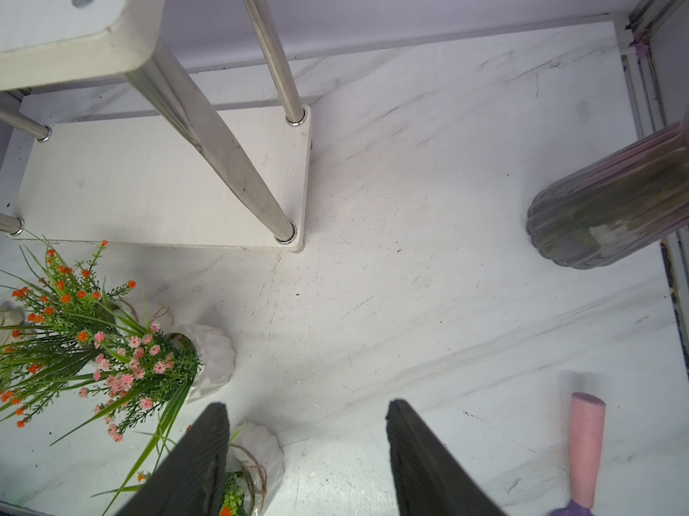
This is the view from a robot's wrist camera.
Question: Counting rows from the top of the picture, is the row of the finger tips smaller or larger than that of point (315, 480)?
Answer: Smaller.

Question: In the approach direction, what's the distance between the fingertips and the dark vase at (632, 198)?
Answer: 18 cm.

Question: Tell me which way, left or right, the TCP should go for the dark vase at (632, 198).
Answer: Right.

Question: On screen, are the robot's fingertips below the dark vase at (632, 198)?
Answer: Yes.

